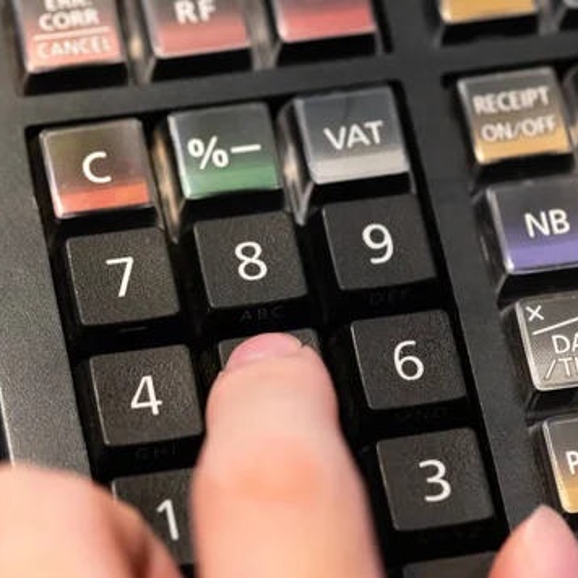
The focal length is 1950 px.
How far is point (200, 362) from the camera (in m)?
0.266
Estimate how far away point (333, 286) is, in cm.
26.9
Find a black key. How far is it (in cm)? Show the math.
Pixel: (403, 372)
Edge pixels: (338, 335), (465, 409)
Size in the image = √((465 − 338)² + (409 − 335)²) = 147 px
Real size ≈ 2.0 cm
Depth = focal length × real size ÷ size in the image = 1950 × 2.0 ÷ 147 = 26.5 cm
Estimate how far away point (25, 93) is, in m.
0.277
